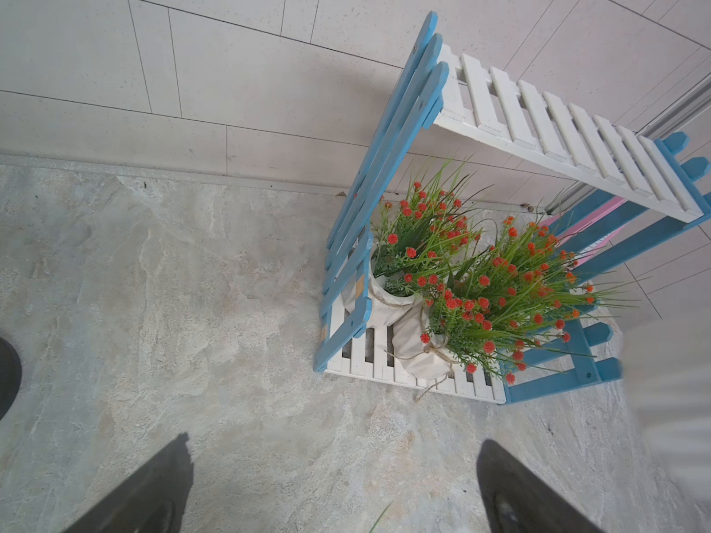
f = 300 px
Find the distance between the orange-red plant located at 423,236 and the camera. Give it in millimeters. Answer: 312 millimeters
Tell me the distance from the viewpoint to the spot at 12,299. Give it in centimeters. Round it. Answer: 29 centimeters
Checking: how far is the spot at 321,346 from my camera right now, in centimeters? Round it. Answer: 37 centimeters
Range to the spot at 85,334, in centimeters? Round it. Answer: 30 centimeters
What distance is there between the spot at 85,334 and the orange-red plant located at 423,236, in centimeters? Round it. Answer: 37 centimeters
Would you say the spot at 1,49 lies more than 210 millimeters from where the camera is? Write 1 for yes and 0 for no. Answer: 1
